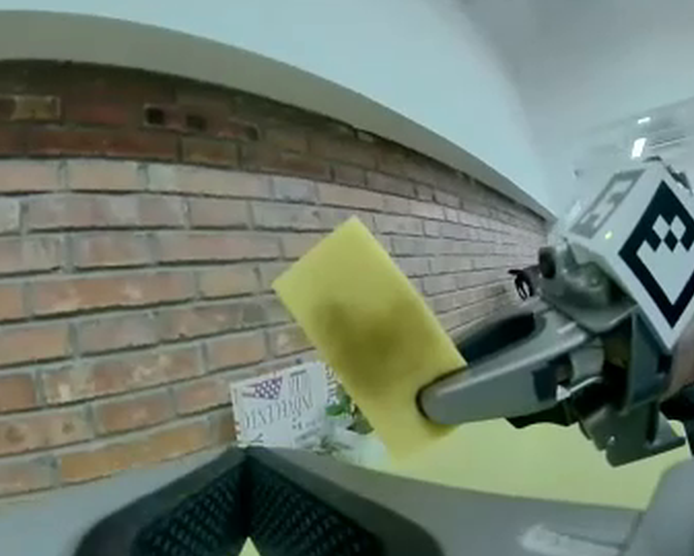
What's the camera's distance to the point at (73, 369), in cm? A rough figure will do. approximately 28 cm
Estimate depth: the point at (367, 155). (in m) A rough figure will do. approximately 0.83 m
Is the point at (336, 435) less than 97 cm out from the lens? yep
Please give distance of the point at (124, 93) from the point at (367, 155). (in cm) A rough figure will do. approximately 60 cm
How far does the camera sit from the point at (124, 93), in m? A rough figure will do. approximately 0.38 m
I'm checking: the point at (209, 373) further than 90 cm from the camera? nope
